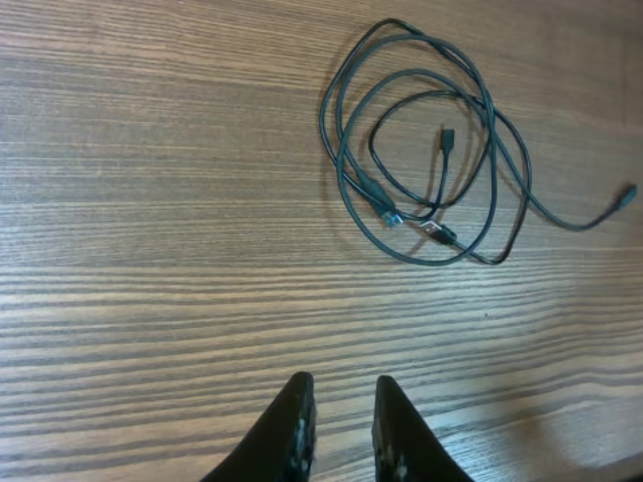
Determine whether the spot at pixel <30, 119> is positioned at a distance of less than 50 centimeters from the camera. yes
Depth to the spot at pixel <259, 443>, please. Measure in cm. Roughly 6.4 centimeters from the viewpoint.
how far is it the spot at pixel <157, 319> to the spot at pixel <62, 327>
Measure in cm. It comes to 5.0 centimeters.
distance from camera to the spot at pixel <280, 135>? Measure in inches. Around 11.9 inches.
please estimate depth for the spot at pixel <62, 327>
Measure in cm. It's 25.4 centimeters away.
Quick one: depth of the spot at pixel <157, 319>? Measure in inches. About 10.6 inches from the camera.
